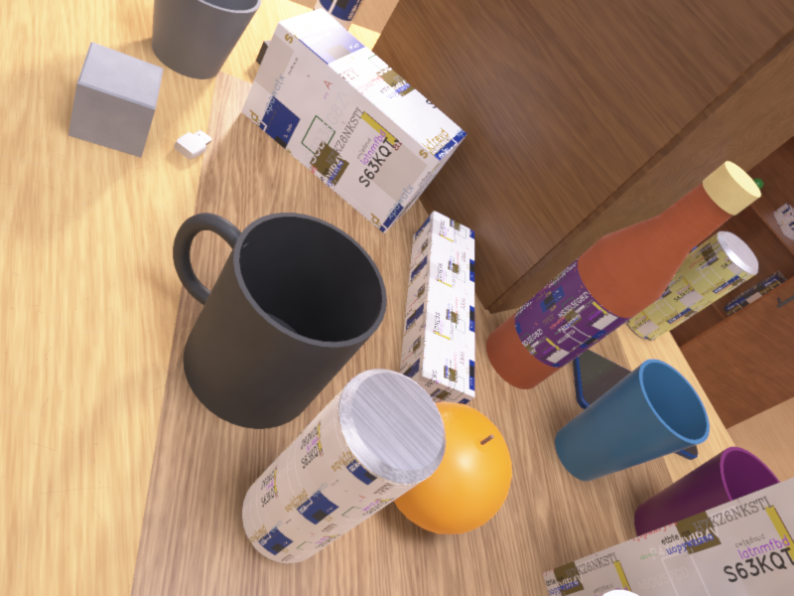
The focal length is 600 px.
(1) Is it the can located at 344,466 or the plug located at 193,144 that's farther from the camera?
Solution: plug
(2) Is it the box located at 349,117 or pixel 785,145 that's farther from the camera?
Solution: pixel 785,145
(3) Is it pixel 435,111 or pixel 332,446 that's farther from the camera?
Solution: pixel 435,111
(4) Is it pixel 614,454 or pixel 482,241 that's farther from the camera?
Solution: pixel 482,241
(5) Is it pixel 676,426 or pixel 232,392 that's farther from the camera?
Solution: pixel 676,426
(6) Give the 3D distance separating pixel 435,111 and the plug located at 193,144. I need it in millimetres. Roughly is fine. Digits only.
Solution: 203
